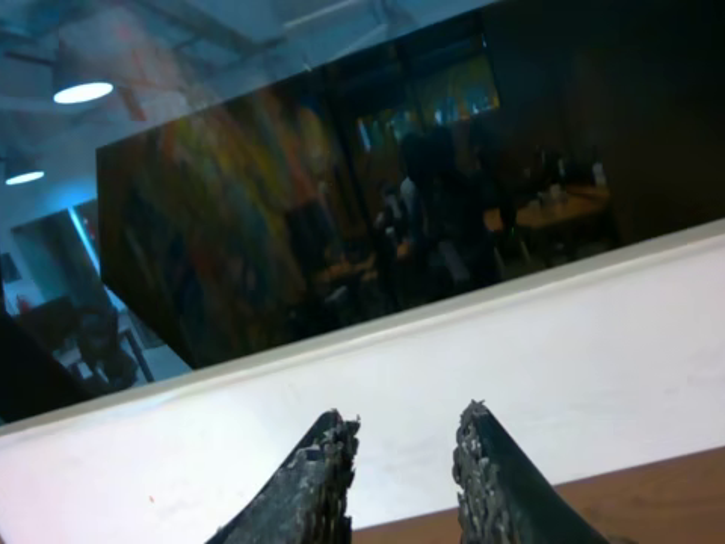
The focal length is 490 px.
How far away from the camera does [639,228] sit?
0.81 meters

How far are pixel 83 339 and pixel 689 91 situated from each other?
1.15m

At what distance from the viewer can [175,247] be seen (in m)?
0.91

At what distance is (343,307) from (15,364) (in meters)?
0.65

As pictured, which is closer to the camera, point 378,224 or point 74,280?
point 378,224

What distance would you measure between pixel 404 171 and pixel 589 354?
0.44 m

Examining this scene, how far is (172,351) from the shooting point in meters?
0.95

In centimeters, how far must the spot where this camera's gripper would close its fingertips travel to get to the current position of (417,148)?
79.3

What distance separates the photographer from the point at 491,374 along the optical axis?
0.82 meters

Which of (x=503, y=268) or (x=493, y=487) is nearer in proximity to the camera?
(x=493, y=487)

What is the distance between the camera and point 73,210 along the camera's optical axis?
908 mm

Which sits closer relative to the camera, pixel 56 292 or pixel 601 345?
pixel 601 345

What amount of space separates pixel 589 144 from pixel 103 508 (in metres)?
1.15

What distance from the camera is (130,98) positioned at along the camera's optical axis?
852 mm

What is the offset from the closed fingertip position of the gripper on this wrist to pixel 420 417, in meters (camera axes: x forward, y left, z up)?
(0.764, -0.098, -0.222)

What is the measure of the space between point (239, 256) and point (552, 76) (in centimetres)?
62.3

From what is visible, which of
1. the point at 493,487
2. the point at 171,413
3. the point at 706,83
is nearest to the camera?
the point at 493,487

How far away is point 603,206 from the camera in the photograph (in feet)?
2.68

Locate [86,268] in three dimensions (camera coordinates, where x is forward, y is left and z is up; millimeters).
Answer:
(931, 506, 7)

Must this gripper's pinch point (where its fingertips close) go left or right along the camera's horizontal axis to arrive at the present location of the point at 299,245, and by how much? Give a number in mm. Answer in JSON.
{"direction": "left", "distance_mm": 117}

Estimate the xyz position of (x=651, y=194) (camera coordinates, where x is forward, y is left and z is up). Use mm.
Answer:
(794, -489, 131)

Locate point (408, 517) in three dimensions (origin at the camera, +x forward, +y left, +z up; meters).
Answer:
(0.908, -0.087, -0.458)

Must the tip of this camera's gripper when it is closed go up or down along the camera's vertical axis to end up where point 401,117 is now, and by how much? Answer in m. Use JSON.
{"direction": "up", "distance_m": 0.299}

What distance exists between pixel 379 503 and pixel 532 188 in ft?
2.10

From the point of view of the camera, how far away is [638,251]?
764mm

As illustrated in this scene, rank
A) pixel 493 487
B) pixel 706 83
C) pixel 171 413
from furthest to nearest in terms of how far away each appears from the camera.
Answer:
1. pixel 171 413
2. pixel 706 83
3. pixel 493 487

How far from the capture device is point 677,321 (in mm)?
763
